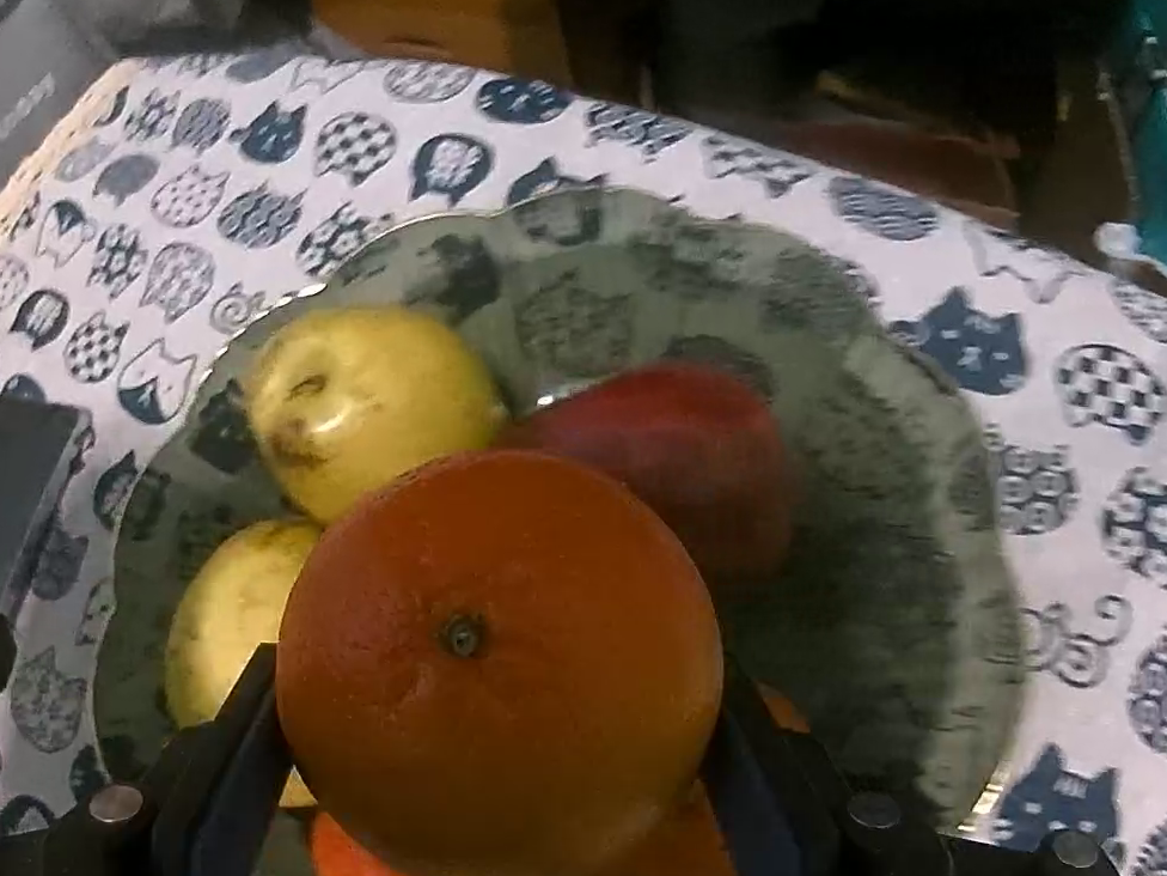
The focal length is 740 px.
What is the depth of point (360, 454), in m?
0.167
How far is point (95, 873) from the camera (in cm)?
6.2
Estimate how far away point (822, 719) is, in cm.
17.4
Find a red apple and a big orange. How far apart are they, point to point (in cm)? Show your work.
Red apple: pixel (686, 433), depth ≈ 15.4 cm
Big orange: pixel (500, 655), depth ≈ 8.8 cm
Gap across the image ≈ 5.1 cm
Depth gap = 15.4 - 8.8 = 6.6 cm
Straight-line distance = √(gap across the image² + depth gap²) = √(5.1² + 6.6²) = 8.3 cm
